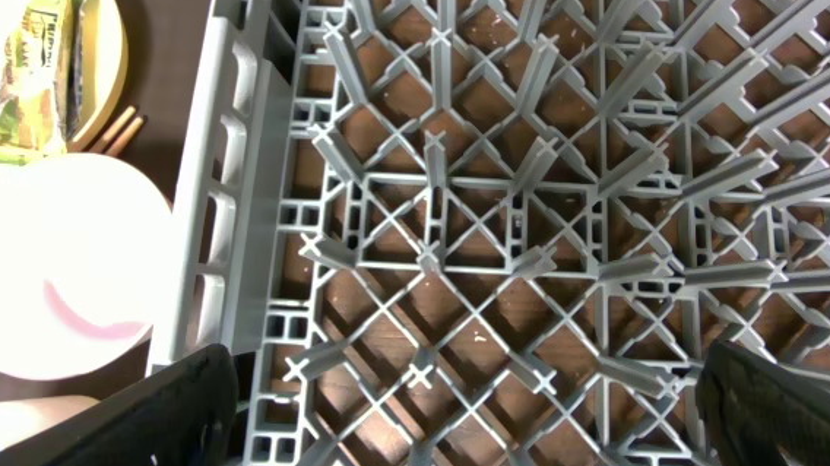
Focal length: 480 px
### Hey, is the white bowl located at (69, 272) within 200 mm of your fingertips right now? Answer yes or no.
no

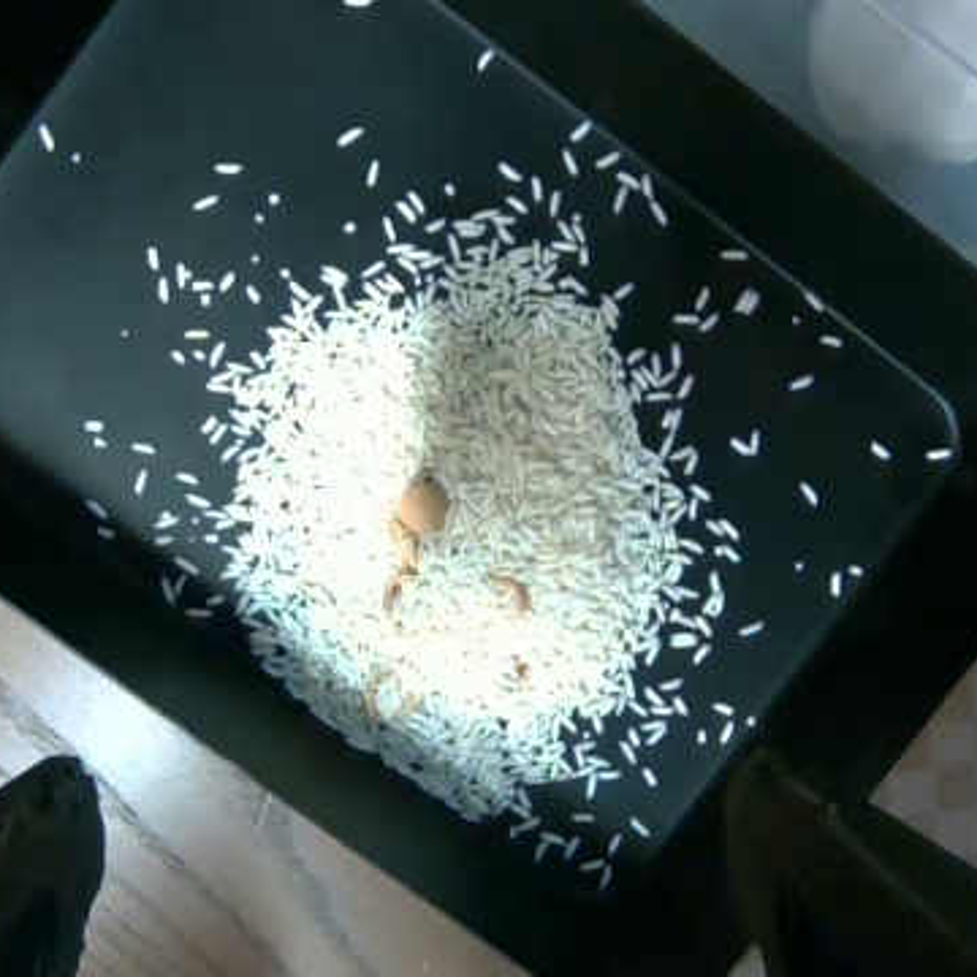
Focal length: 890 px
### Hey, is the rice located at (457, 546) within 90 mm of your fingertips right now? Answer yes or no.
no

